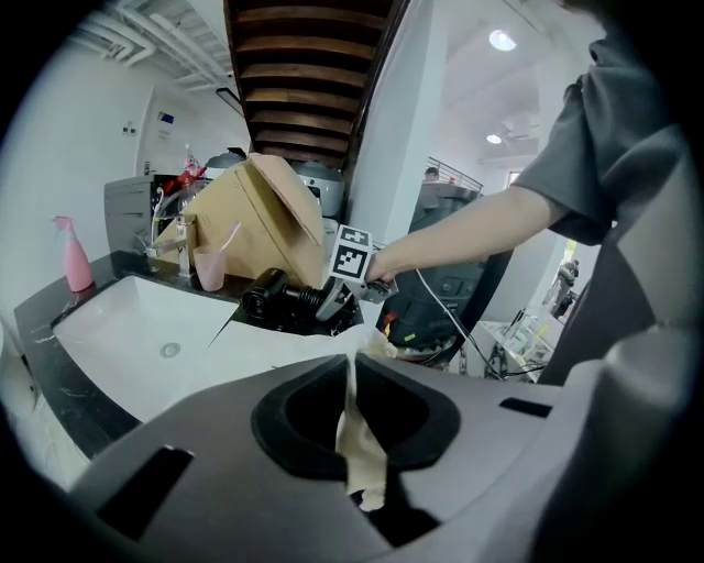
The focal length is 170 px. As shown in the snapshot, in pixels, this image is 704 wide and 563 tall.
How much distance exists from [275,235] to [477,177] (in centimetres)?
715.7

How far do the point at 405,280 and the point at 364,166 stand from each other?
1.166 meters

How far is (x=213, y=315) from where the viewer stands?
0.286 metres

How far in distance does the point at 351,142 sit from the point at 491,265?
6.292 feet

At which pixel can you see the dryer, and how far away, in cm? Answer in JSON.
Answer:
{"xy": [276, 300], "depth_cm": 33.0}

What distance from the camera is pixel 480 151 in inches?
144.28

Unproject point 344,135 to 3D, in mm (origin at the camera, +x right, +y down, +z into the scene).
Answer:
(-48, -1598, 1553)

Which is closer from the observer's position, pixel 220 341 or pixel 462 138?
pixel 220 341

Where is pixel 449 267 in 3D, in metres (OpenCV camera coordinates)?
(0.500, -0.040, 0.752)

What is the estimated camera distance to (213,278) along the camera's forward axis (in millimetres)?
340

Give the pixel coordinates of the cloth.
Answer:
(358, 441)

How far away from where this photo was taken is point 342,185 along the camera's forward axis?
4.349 feet

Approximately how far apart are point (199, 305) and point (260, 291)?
0.575 ft

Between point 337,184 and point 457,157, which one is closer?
point 337,184

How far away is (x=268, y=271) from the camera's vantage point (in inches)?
14.57

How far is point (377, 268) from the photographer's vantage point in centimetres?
29.6

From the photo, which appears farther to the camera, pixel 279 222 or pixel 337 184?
pixel 337 184

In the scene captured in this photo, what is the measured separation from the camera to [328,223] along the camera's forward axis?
99.8cm

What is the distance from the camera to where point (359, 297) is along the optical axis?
30.5 centimetres
